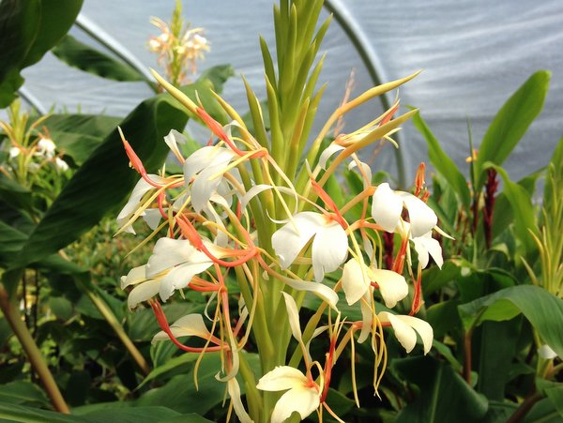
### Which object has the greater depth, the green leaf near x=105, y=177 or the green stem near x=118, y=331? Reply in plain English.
Comparing how far the green leaf near x=105, y=177 and the green stem near x=118, y=331 are from the camera, the farther is the green stem.

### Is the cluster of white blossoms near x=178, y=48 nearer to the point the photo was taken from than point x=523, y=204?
no

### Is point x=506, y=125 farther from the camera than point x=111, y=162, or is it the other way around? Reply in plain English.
Comparing how far point x=506, y=125 and point x=111, y=162 are from the camera, the farther is point x=506, y=125.

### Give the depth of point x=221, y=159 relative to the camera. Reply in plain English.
Judging by eye, point x=221, y=159 is 618 millimetres from the camera.

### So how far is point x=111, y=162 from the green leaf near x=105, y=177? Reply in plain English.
The actual distance between point x=111, y=162 and the green leaf near x=105, y=177 is close to 19 millimetres.

